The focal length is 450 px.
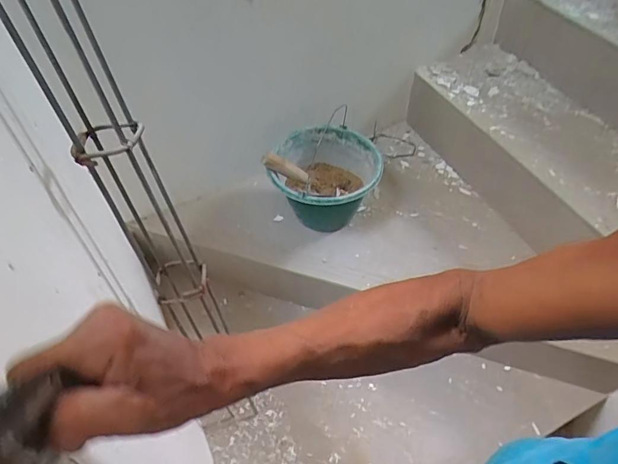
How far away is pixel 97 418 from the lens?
230mm

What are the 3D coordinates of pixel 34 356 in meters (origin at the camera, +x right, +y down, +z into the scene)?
(-0.139, 0.063, 0.227)

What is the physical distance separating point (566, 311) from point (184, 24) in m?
1.11

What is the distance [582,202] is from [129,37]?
3.880 ft

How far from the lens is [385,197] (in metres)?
1.21

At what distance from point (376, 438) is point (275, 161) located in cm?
66.6

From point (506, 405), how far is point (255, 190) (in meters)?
0.82

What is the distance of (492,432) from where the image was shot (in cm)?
101.6

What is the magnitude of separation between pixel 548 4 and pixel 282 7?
2.335 feet

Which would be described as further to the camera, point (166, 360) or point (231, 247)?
point (231, 247)

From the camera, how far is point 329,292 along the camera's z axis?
1117 mm

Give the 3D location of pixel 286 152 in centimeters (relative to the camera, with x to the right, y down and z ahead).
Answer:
(-5.9, -21.1, 119.9)

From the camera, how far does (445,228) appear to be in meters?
1.17

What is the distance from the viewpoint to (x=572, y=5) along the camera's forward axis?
3.414 ft

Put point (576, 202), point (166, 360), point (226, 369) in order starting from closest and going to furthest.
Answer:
point (166, 360) → point (226, 369) → point (576, 202)

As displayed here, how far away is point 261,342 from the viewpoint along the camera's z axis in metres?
0.31

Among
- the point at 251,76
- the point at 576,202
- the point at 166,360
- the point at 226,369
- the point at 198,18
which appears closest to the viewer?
the point at 166,360

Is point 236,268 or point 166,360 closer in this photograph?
point 166,360

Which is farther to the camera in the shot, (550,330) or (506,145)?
(506,145)

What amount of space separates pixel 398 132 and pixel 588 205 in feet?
1.85

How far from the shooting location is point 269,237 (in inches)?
45.03

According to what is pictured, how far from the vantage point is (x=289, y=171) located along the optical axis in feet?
3.48

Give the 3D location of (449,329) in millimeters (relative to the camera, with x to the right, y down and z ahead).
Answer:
(115, 79, 368)
